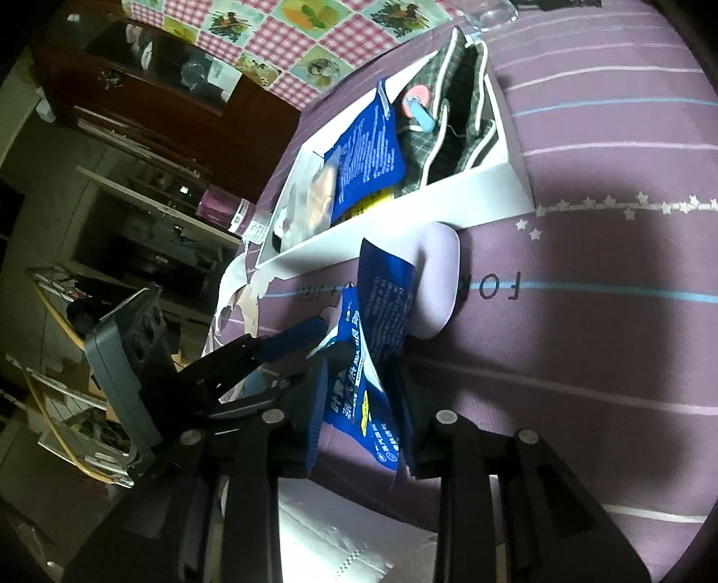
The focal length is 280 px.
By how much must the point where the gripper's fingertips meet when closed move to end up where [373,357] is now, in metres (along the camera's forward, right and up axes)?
(-0.014, 0.006, 0.010)

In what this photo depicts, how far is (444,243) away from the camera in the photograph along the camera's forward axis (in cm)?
13.6

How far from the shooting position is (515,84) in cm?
14.3

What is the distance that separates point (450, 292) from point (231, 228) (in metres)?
0.360

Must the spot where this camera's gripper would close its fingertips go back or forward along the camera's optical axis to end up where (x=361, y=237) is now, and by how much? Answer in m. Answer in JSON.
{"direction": "forward", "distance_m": 0.052}

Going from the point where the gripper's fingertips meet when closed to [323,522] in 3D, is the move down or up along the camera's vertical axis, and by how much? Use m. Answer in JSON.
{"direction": "down", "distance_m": 0.066}

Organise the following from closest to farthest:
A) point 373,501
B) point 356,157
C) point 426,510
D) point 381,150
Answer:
point 426,510
point 373,501
point 381,150
point 356,157

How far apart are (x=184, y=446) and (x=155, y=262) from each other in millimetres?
3891

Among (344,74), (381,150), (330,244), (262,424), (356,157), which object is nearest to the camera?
(262,424)

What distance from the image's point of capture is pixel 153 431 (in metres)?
0.104

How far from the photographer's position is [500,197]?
11.3cm

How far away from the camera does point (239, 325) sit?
39.0 centimetres

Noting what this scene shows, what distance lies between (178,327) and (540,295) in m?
1.543

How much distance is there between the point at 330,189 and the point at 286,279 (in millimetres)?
147

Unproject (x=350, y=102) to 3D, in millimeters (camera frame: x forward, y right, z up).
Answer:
(408, -10, 349)

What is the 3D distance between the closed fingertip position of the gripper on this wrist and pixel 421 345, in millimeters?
39

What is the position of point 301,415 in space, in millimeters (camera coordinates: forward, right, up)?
(78, -17, -37)

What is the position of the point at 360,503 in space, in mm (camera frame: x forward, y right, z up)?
(131, 3, -124)

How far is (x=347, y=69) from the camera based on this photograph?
1.473ft

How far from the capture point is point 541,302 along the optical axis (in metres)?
0.102

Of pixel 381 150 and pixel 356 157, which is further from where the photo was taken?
pixel 356 157

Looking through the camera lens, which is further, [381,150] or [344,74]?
[344,74]

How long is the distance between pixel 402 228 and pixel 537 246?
7.9 cm

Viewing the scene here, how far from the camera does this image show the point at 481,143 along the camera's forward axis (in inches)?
5.29

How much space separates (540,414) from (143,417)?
7.29 inches

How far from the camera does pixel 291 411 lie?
0.265 ft
